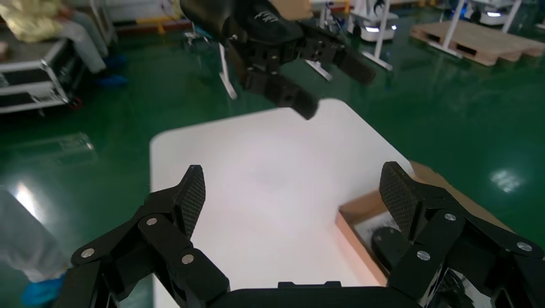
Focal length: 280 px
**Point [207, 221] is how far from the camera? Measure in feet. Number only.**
1.8

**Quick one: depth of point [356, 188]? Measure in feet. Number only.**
2.1

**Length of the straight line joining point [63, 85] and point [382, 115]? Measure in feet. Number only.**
7.9

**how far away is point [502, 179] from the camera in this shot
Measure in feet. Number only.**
5.3

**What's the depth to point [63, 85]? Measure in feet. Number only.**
6.8

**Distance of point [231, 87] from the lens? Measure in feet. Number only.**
8.3

